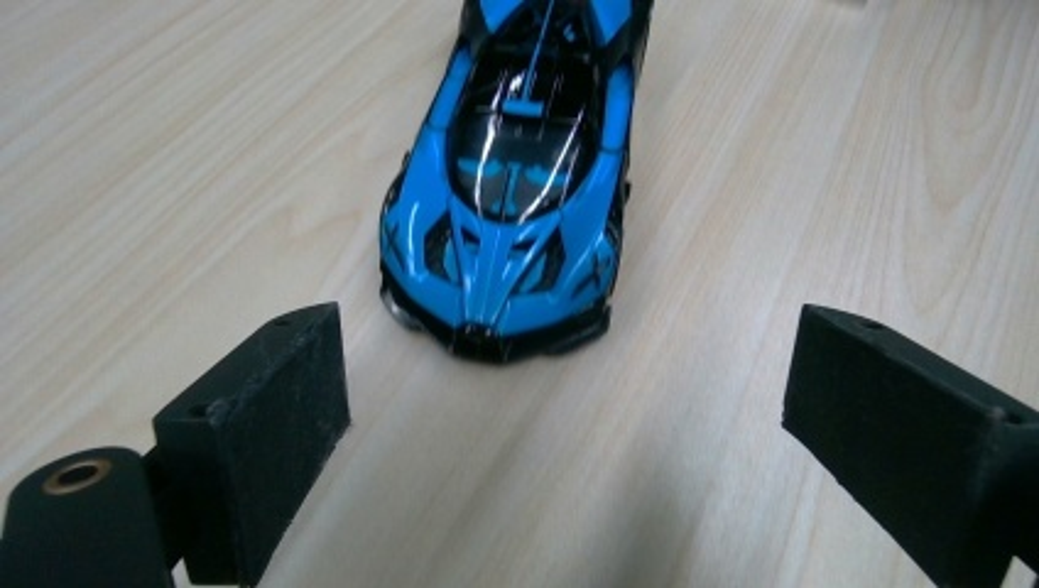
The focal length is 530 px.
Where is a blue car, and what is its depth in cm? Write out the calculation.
Position in the image: (503, 209)
Opposite edges: (405, 160), (628, 187)
Apparent span = √((628 − 405)² + (187 − 160)²) = 225 px
True span ≈ 6.5 cm
Distance from the camera = focal length × true span / apparent span = 530 × 6.5 / 225 = 15.3 cm
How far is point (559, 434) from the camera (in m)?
0.140
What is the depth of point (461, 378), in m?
0.148
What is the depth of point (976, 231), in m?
0.167
